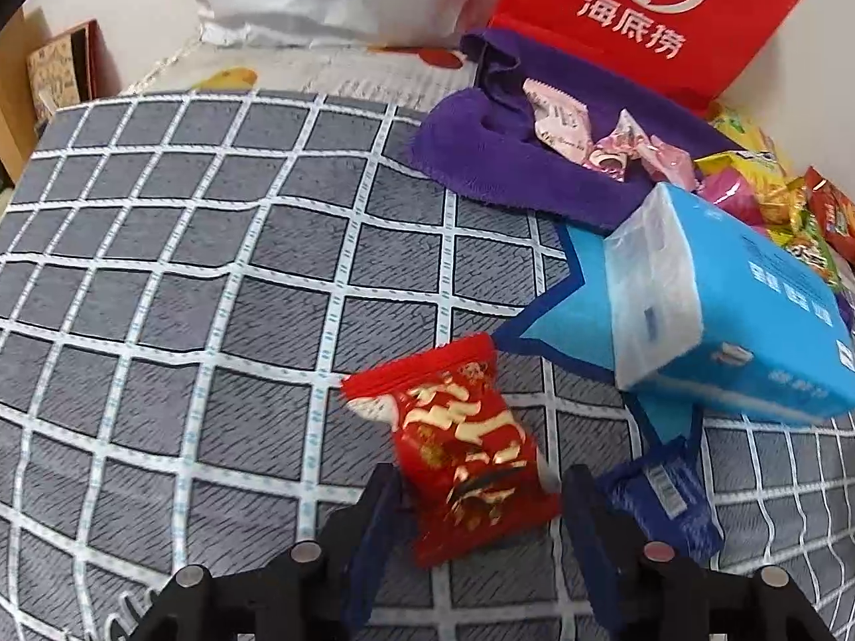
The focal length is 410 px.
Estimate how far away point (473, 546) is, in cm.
12.0
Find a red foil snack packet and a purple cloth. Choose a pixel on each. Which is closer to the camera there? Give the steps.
Red foil snack packet: pixel (464, 452), depth ≈ 11.6 cm
Purple cloth: pixel (475, 144), depth ≈ 16.1 cm
Compare the depths: 11.6 < 16.1
Closer: red foil snack packet
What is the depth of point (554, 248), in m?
0.191
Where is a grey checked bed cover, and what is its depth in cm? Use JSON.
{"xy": [181, 284], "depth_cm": 12.8}
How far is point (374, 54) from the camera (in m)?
0.243
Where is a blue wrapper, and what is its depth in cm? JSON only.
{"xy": [656, 488], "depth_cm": 14.0}
